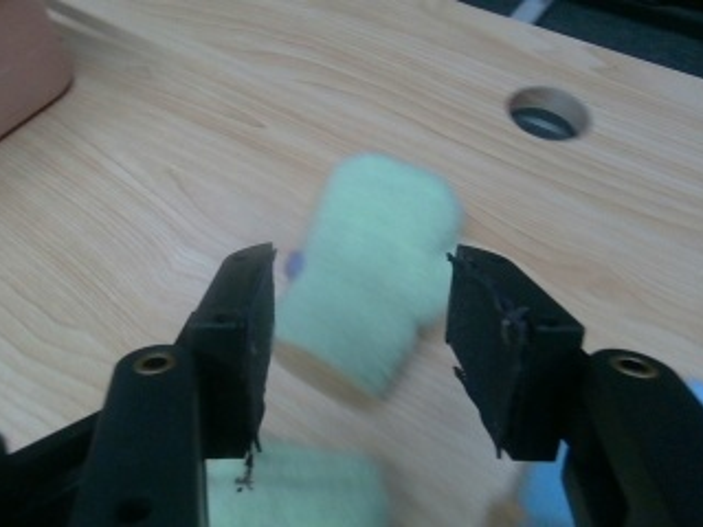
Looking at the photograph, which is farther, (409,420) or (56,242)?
(56,242)

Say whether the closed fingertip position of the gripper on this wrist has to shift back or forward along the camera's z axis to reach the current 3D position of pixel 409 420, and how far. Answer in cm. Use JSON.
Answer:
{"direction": "forward", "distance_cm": 8.3}

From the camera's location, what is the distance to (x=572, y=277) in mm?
237

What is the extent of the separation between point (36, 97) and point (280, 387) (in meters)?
0.23

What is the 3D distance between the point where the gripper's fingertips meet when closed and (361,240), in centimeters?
10.7

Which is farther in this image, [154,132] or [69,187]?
[154,132]

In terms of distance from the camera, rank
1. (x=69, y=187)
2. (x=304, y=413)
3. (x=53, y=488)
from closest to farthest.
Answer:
1. (x=53, y=488)
2. (x=304, y=413)
3. (x=69, y=187)

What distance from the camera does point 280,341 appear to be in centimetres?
21.1

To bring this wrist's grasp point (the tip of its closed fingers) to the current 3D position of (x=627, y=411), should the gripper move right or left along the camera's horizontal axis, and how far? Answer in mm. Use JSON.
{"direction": "right", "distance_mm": 33}

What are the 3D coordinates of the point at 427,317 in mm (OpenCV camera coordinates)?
(31, 23, 204)

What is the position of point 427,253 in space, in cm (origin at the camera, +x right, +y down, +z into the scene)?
(3.3, -0.4, 21.6)

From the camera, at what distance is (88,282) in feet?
0.72

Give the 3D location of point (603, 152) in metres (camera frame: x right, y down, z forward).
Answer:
(0.143, -0.064, 0.284)

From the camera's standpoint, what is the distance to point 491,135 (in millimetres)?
288

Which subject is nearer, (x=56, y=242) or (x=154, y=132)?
(x=56, y=242)

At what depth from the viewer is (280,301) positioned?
0.20 metres

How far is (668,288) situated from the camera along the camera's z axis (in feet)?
0.78

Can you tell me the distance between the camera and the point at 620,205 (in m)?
0.26

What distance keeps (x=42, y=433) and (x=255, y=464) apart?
0.299 ft

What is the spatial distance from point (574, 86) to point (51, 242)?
0.32 metres

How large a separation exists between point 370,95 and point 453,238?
5.03 inches

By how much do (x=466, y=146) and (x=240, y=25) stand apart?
7.43 inches

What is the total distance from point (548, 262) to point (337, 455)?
0.455ft

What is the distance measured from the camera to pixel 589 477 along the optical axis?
0.07m

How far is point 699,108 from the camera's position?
0.31 meters

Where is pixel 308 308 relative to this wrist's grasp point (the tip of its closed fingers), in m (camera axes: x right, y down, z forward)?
(-0.019, 0.013, 0.089)

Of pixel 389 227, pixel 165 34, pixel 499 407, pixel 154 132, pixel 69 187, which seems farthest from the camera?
pixel 165 34
